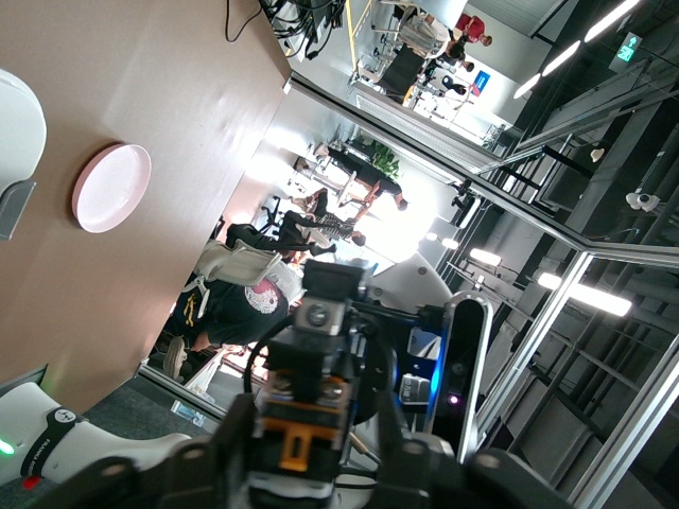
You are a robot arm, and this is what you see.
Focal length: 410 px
Report the point-to-point distance between the spot at pixel (297,54) and the spot at pixel (148,459). In inches, please.

48.0

From where this photo was taken, how far away is the spot at pixel (148,459)? In inches, please.

32.5

Distance to the spot at pixel (297,54) exceeds distance to the spot at pixel (286,22) by how much? In inches, please.

7.2

